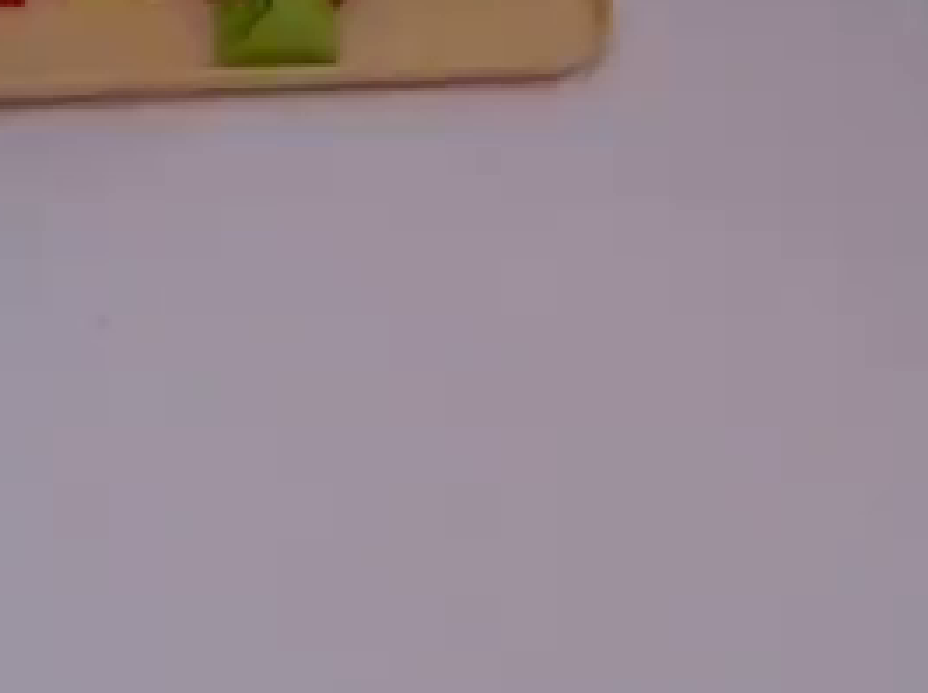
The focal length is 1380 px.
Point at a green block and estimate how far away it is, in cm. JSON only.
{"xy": [271, 15], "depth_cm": 48.4}
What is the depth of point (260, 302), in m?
0.447
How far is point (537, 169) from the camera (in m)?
0.500
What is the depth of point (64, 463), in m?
0.402
